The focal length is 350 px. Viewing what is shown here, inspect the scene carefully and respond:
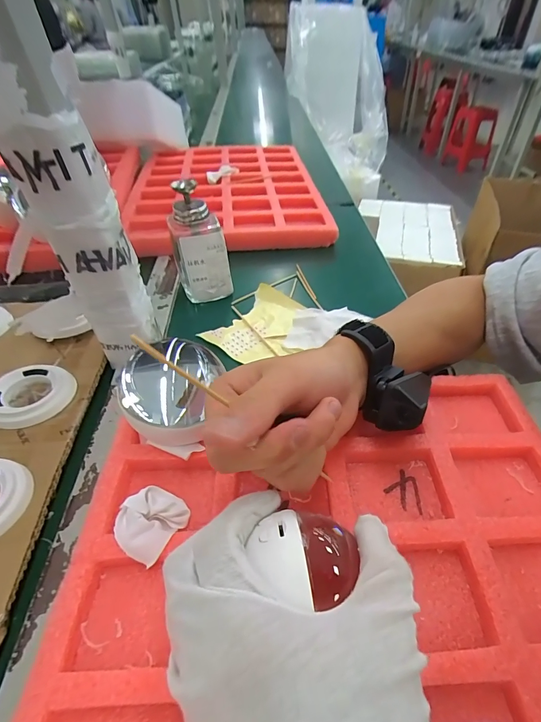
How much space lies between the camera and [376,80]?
75.57 inches

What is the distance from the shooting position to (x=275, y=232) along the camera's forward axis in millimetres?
563

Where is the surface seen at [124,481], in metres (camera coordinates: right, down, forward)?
(-0.099, 0.088, 0.240)

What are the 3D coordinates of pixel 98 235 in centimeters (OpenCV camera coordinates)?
(-12.3, -8.5, 29.6)

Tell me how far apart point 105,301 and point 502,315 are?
1.176 feet

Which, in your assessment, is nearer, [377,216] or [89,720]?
[89,720]

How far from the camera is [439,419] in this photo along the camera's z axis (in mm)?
275

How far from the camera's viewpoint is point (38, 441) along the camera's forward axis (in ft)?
0.981

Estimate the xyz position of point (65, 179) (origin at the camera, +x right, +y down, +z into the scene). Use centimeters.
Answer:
(-13.1, -11.1, 27.2)

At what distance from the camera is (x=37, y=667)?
157mm

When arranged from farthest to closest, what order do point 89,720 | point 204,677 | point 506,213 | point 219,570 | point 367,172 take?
point 367,172
point 506,213
point 89,720
point 219,570
point 204,677

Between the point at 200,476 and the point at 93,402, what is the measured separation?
0.476ft

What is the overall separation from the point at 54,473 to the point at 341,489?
8.72 inches

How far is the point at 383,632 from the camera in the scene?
0.347 feet

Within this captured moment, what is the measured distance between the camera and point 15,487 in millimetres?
257

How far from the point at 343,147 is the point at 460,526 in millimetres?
1814

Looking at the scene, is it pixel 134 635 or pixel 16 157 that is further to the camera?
pixel 16 157

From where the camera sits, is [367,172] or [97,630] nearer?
[97,630]

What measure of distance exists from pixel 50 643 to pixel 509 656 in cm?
23.4

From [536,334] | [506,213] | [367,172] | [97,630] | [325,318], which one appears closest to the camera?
[97,630]

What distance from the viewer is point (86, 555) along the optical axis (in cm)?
19.9

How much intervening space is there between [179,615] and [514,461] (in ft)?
0.835

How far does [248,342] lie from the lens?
398 millimetres
